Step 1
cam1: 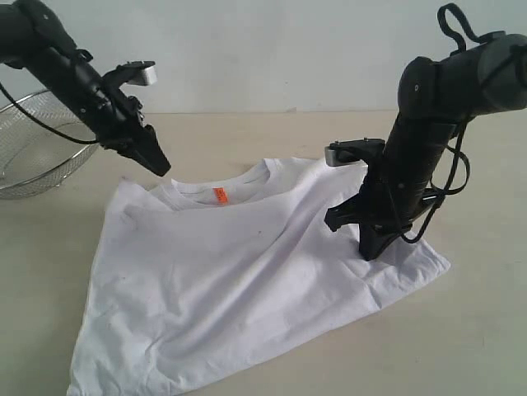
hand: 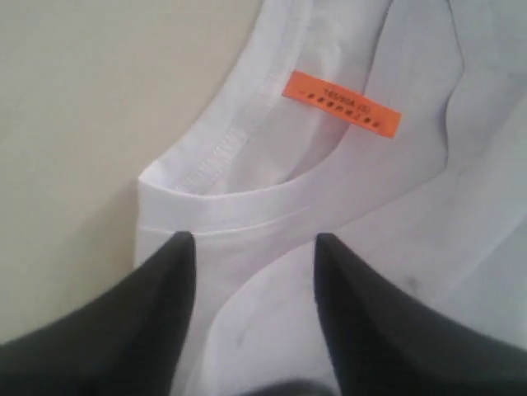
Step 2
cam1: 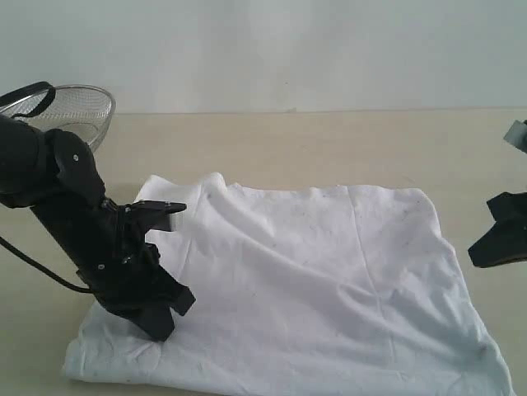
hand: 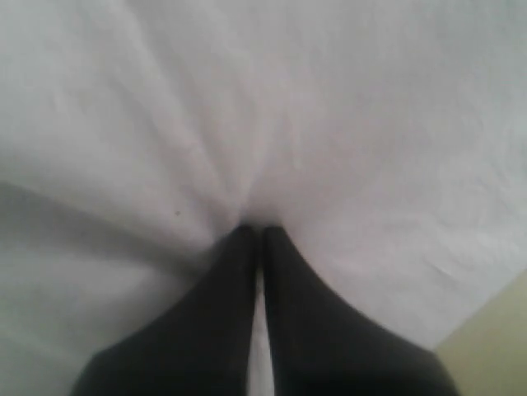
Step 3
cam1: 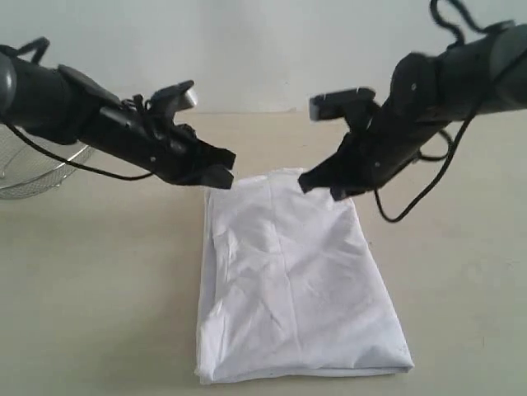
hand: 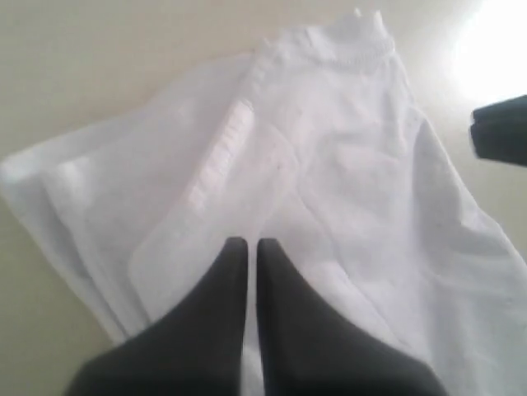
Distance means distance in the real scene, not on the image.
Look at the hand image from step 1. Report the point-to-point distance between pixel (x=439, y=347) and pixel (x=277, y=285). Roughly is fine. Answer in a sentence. In the real scene, pixel (x=439, y=347) and pixel (x=277, y=285) are separated by 133mm, point to point.
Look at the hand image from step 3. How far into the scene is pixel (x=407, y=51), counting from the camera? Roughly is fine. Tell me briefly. The estimated depth of pixel (x=407, y=51) from the camera is 295mm.
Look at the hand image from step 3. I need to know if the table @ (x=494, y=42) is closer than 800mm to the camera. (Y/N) Y
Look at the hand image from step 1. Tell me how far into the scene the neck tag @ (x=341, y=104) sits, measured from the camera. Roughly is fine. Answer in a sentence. The neck tag @ (x=341, y=104) has a depth from the camera of 191mm.
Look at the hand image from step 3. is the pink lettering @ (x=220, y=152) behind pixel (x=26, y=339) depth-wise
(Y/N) Y
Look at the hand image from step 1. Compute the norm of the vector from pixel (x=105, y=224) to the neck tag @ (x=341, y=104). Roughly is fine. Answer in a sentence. A string stretched from pixel (x=105, y=224) to the neck tag @ (x=341, y=104) would measure 119mm.
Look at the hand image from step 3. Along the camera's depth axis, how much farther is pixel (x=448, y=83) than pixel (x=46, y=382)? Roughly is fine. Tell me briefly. Depth-wise, pixel (x=448, y=83) exceeds pixel (x=46, y=382) by 151mm.
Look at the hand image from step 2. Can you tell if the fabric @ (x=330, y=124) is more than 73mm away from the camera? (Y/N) Y
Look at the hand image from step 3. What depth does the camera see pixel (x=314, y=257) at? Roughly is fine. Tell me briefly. Pixel (x=314, y=257) is at a depth of 219mm.
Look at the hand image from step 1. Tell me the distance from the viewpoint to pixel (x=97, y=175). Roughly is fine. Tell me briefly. In camera coordinates, pixel (x=97, y=175) has a depth of 173mm.
